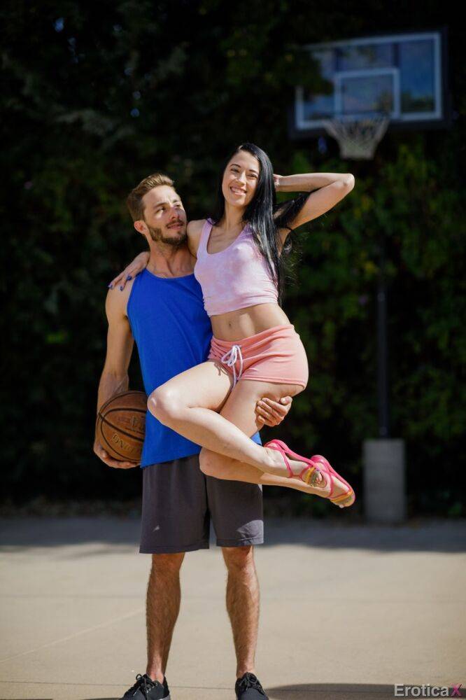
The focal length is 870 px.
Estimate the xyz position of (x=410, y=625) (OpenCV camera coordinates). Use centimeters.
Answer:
(93, 144, 457)

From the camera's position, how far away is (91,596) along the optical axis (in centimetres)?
552

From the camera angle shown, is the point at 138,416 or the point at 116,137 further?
the point at 116,137

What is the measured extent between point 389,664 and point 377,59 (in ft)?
23.0

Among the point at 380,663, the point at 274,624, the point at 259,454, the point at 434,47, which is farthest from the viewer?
the point at 434,47

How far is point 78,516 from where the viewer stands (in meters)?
9.27

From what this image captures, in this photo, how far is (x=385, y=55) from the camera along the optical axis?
924 centimetres

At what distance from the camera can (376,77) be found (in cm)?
921

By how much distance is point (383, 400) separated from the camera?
873 centimetres

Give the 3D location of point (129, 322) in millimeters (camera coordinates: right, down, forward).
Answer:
(-459, -123, 3891)

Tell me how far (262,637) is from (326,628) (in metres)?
0.36

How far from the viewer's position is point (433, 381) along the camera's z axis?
895 cm

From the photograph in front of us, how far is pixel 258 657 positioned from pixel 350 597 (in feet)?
4.41

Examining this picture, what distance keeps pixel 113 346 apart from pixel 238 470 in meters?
0.92

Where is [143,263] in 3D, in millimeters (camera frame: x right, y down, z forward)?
(-403, -390, 3945)

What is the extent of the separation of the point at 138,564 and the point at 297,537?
5.84 feet

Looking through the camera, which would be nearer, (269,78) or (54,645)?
(54,645)

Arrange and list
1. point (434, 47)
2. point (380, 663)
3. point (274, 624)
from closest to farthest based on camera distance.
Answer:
point (380, 663)
point (274, 624)
point (434, 47)

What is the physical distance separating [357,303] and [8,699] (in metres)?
6.18

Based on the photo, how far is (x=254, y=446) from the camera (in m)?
3.34

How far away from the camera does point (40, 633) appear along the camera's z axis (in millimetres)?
4613

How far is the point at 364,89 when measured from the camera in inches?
361

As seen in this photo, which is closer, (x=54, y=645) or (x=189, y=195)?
(x=54, y=645)
